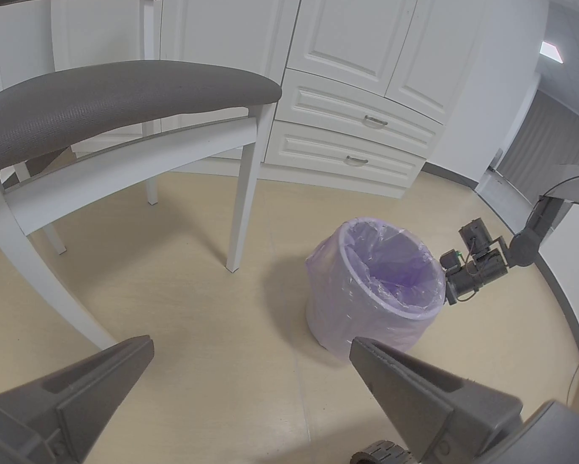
**Question:** For this image, determine the depth of the surface at (412, 317).
**Answer:** 30.5 centimetres.

**Question:** For this image, determine the depth of the surface at (417, 344).
**Answer:** 55.1 centimetres.

**Question:** For this image, determine the depth of the surface at (322, 66).
**Answer:** 62.9 centimetres.

**Question:** For this image, determine the depth of the surface at (319, 108).
**Answer:** 73.1 centimetres.

**Question:** For this image, determine the depth of the surface at (288, 76).
**Answer:** 63.1 centimetres.

**Question:** For this image, determine the depth of the surface at (330, 87).
**Answer:** 68.4 centimetres.

**Question:** How far is the surface at (99, 98) from me, looking through this camera?
**Answer:** 10.1 centimetres.

